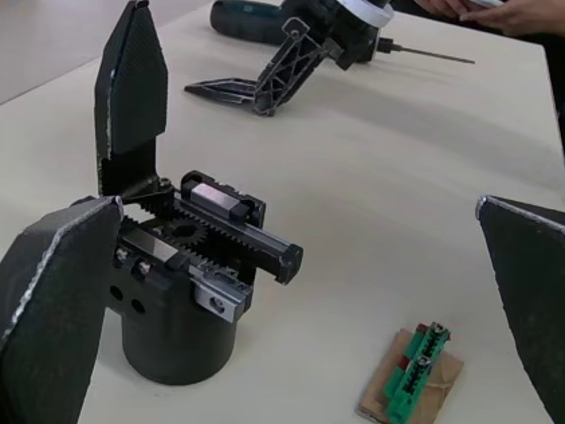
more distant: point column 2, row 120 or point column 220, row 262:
point column 2, row 120
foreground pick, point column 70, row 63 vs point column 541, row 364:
point column 541, row 364
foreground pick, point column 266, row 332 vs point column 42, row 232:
point column 42, row 232
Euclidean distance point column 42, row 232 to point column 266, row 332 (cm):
17.8
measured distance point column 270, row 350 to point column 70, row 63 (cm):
31.5
